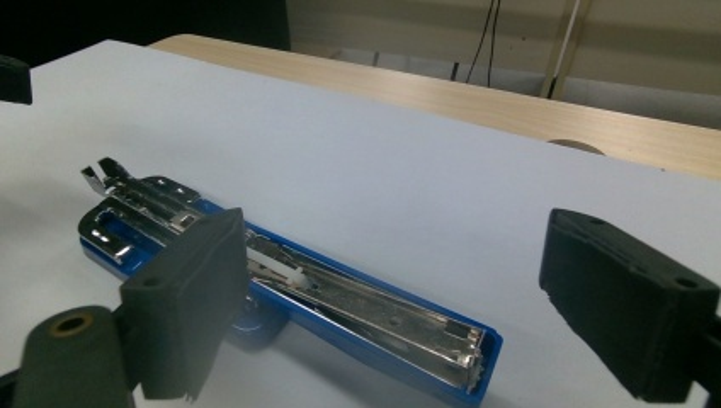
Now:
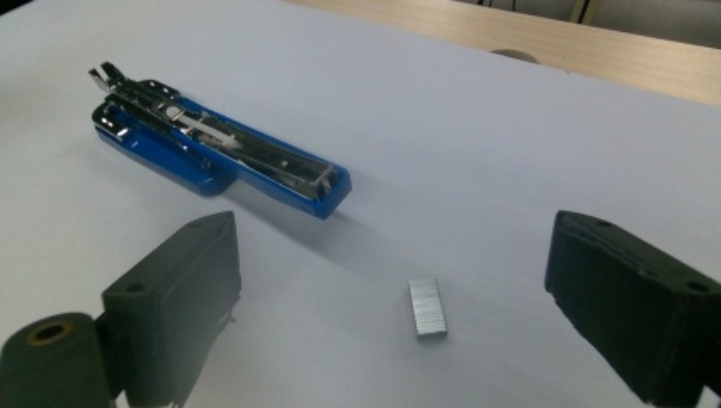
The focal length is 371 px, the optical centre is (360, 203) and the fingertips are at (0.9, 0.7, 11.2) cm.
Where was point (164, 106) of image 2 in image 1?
[188, 218]
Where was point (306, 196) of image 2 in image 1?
[449, 380]
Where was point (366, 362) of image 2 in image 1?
out of view
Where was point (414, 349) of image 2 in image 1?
out of view
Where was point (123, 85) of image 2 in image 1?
[124, 187]
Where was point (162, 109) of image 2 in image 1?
[185, 223]
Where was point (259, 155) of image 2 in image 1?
[348, 303]
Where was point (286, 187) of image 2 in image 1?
[408, 362]
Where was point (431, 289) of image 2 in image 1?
out of view
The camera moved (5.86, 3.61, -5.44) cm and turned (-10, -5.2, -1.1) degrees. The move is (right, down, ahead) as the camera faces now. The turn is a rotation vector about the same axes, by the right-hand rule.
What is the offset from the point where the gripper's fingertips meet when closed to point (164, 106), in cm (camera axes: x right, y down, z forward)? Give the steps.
In image 1: (188, 218)
Lens distortion: small
With the camera's turn undone = (188, 218) rotated by (10, 5.2, 1.1) degrees = (226, 151)
Disparity in x = 226 − 164 = 62 px
Pixels from centre = 226 − 360 = -134 px
Depth = (focal length × move right − pixels from centre × move ahead) ÷ disparity = (371 × 5.86 − (-134) × (-5.44)) ÷ 62 = (2174.06 − 728.96) ÷ 62 = 1445.1 ÷ 62 = 23.3 cm
Right of the camera = (x − centre x) × depth ÷ focal length = (164 − 360) × 23.3 ÷ 371 = -12.3 cm
Down from the camera = (y − centre y) × depth ÷ focal length = (106 − 203) × 23.3 ÷ 371 = -6.1 cm
Offset = (right, down, depth) − fingertips = (-12.3, -6.1, 23.3) − (0.9, 0.7, 11.2) = (-13.2, -6.8, 12.1) cm
Between the fingers? no
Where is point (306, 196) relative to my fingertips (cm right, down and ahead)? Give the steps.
In image 1: (449, 380)
Lens distortion: small
With the camera's turn undone = (449, 380) rotated by (10, 5.2, 1.1) degrees = (476, 311)
Disparity in x = 476 − 306 = 170 px
Pixels from centre = 476 − 360 = 116 px
Depth = (focal length × move right − pixels from centre × move ahead) ÷ disparity = (371 × 5.86 − 116 × (-5.44)) ÷ 170 = (2174.06 − (-631.04)) ÷ 170 = 2805.1 ÷ 170 = 16.5 cm
Right of the camera = (x − centre x) × depth ÷ focal length = (306 − 360) × 16.5 ÷ 371 = -2.4 cm
Down from the camera = (y − centre y) × depth ÷ focal length = (196 − 203) × 16.5 ÷ 371 = -0.3 cm
Offset = (right, down, depth) − fingertips = (-2.4, -0.3, 16.5) − (0.9, 0.7, 11.2) = (-3.3, -1.0, 5.3) cm
Between the fingers? no
